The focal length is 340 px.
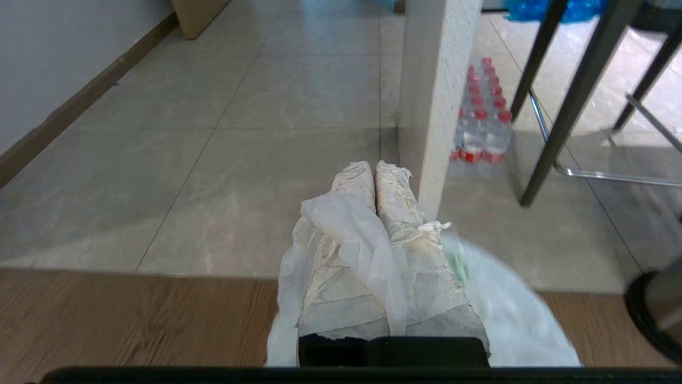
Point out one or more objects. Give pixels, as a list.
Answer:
- bag (351, 229)

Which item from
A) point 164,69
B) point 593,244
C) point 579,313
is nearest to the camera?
point 579,313

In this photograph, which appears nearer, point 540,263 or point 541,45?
point 540,263

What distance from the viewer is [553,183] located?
1020 millimetres

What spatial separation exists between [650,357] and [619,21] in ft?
2.12

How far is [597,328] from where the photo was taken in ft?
2.37

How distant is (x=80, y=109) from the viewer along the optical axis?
4.585 ft

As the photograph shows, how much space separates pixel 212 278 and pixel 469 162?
2.523ft

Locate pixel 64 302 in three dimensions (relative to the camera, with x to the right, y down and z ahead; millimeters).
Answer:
(-659, 255, 814)

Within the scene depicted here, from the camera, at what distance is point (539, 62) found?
105.8 cm

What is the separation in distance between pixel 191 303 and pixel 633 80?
181.0 centimetres

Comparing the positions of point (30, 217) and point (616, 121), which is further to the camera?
point (616, 121)

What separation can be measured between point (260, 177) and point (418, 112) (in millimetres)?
614

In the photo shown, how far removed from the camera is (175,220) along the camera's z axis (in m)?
0.98

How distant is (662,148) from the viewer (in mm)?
1105

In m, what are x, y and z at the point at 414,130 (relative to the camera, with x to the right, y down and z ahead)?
(0.146, -0.129, 0.692)

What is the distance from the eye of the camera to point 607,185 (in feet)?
3.29

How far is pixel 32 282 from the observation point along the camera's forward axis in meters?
0.86
